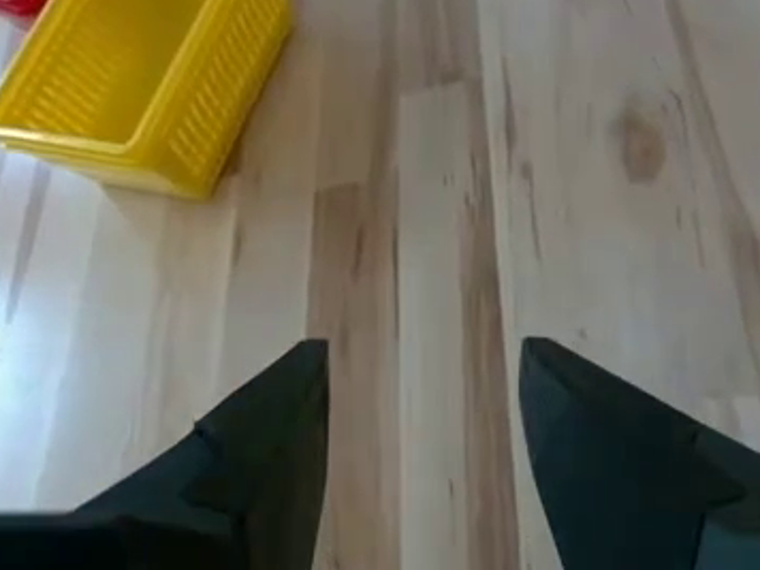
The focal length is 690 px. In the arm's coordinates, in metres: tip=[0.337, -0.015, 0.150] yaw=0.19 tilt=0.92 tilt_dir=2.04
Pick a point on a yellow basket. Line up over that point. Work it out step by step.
Yellow basket: at (139, 69)
Spot straight below the gripper: (562, 525)
Gap right in the image ~ -0.215 m
Gap up in the image ~ 0.273 m
Image right, in the arm's axes = (cos(yaw), sin(yaw)) = (cos(0.19), sin(0.19)) = (0.982, 0.189)
Image up, in the arm's axes = (-sin(yaw), cos(yaw)) = (-0.189, 0.982)
Move = gap right * image right + gap up * image up = -0.215 * (0.982, 0.189) + 0.273 * (-0.189, 0.982) = (-0.263, 0.227) m
Goal = tip + move = (0.337, -0.015) + (-0.263, 0.227) = (0.074, 0.212) m
Distance to move = sqrt((-0.263)**2 + 0.227**2) = 0.347 m
Lined up before moving (within 0.02 m)? 0.347 >= 0.02, so no
